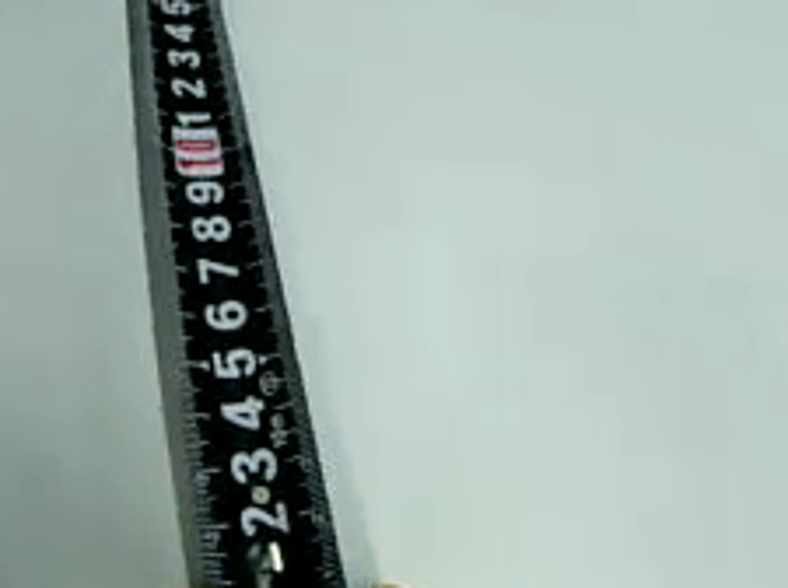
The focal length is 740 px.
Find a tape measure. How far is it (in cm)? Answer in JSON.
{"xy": [260, 526], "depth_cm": 11.9}
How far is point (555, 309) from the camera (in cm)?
15.0
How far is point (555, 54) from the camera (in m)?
0.183
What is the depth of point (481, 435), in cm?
13.8
